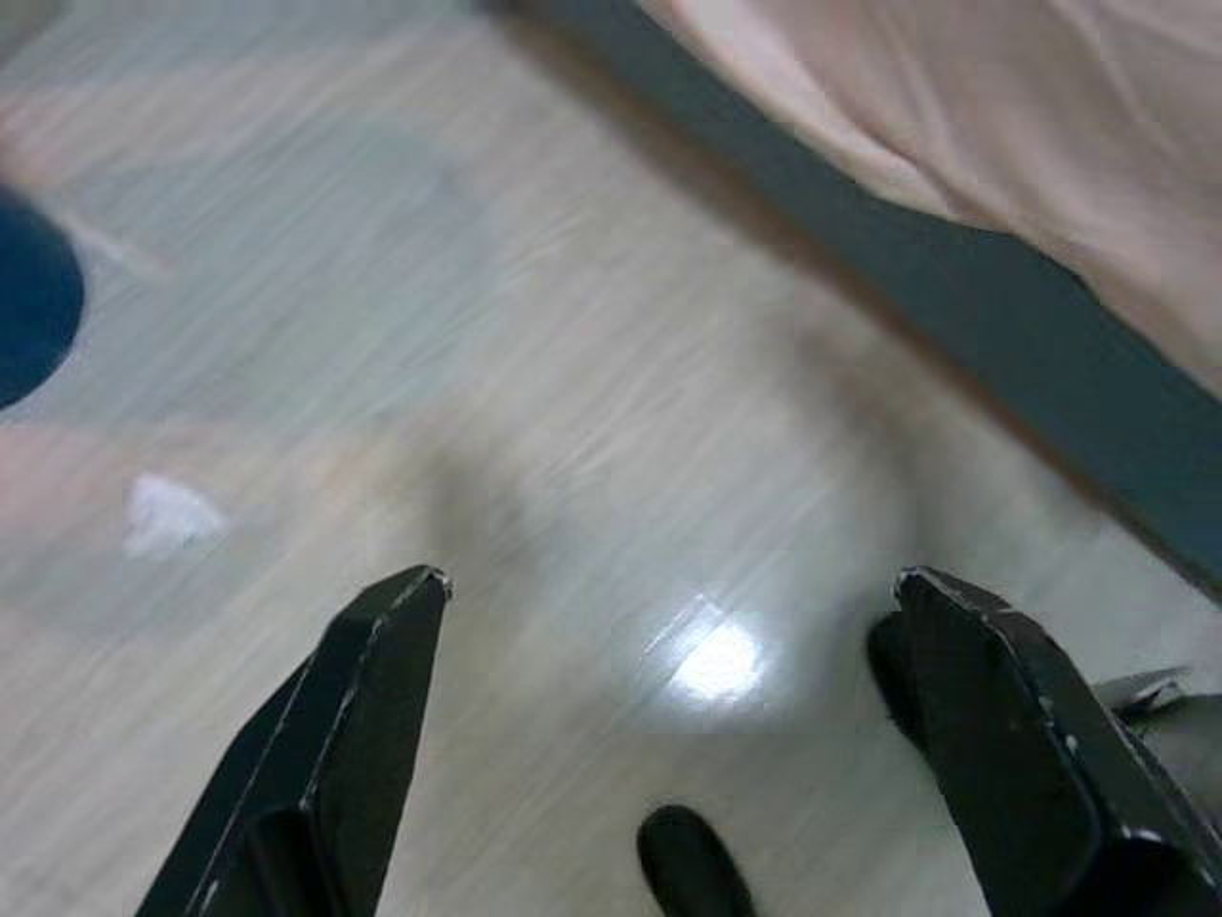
Q1. narrower than 3cm, the scrap? Reply YES or NO.
A1. NO

